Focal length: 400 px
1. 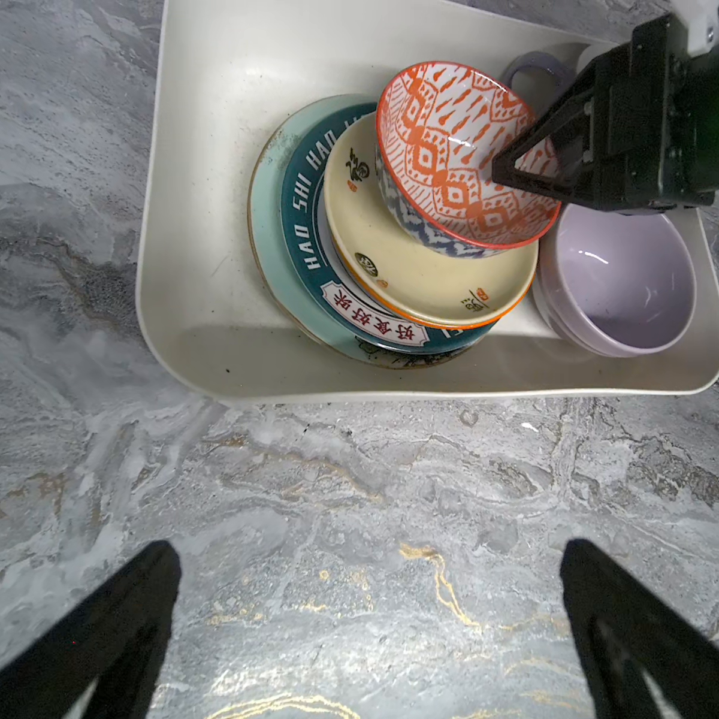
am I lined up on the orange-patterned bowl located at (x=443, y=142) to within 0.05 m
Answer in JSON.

{"estimate": false}

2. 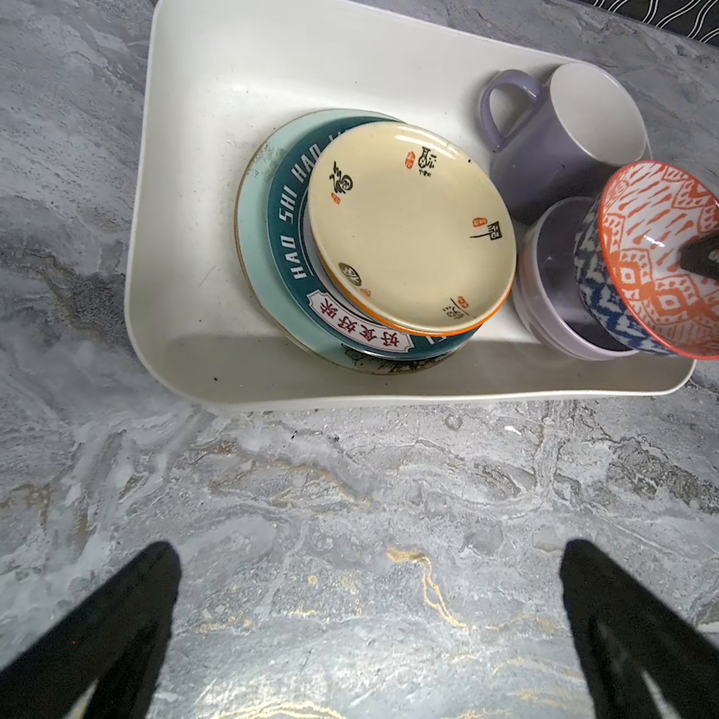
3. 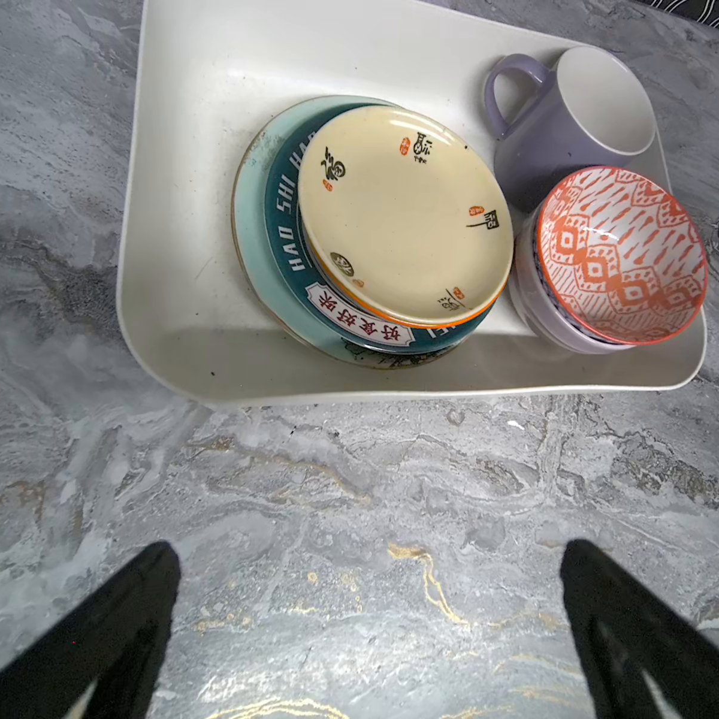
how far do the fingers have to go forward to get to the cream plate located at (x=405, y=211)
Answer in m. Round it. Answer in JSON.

{"estimate_m": 0.23}

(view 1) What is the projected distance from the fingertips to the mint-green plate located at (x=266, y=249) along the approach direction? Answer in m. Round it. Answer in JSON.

{"estimate_m": 0.19}

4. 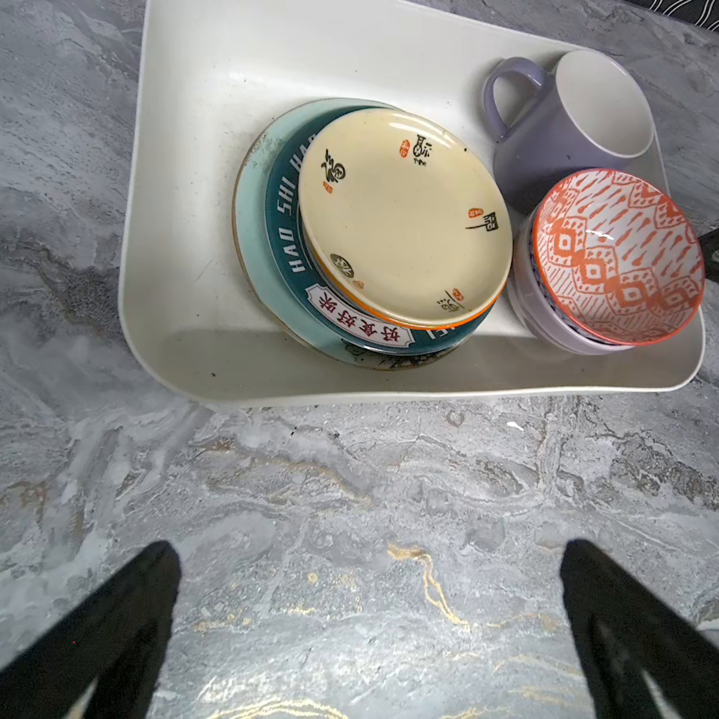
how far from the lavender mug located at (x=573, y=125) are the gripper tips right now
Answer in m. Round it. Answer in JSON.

{"estimate_m": 0.30}

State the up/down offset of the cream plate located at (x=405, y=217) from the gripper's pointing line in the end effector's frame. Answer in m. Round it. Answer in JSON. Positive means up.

{"up_m": 0.03}

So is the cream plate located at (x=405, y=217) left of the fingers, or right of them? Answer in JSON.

{"estimate": "right"}

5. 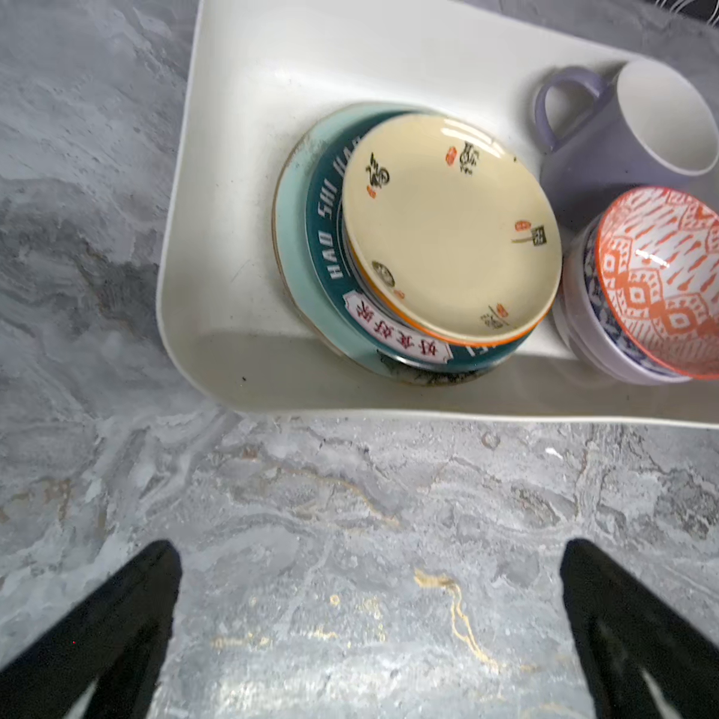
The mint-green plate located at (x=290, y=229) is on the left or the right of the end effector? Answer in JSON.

{"estimate": "left"}

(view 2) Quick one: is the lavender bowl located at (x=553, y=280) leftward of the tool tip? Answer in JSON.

{"estimate": false}

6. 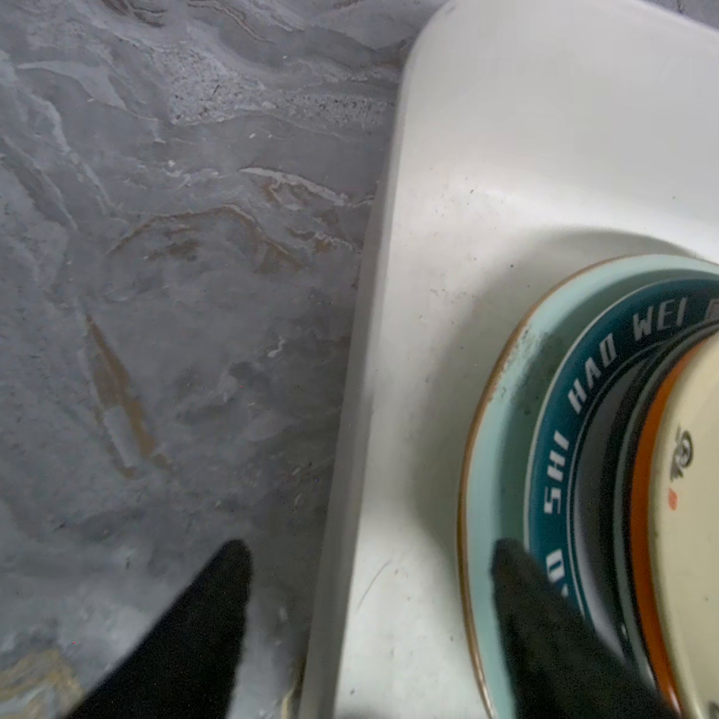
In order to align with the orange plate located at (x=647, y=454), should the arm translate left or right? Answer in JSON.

{"estimate": "right"}

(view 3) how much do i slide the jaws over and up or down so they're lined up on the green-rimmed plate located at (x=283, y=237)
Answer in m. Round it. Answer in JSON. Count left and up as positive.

{"left_m": 0.05, "up_m": 0.03}

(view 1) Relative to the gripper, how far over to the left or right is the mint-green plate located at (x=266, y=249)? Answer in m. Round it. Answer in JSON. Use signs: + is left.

{"left_m": 0.07}

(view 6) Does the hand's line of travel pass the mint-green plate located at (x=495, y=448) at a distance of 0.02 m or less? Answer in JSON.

{"estimate": false}

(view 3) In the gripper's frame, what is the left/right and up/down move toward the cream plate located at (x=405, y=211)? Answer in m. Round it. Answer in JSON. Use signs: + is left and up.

{"left_m": -0.03, "up_m": 0.04}

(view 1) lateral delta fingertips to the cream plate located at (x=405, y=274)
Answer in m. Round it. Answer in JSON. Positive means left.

{"left_m": -0.02}

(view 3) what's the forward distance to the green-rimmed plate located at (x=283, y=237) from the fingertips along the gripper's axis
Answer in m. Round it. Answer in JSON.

{"estimate_m": 0.19}

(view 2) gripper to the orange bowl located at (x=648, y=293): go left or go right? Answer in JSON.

{"estimate": "right"}

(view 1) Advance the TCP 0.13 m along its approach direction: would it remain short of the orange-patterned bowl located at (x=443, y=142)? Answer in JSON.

{"estimate": true}

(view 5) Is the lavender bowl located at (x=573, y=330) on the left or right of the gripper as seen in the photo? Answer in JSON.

{"estimate": "right"}

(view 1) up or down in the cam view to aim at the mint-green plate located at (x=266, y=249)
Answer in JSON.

{"estimate": "up"}

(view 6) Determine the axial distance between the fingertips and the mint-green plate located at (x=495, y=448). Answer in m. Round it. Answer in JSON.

{"estimate_m": 0.03}

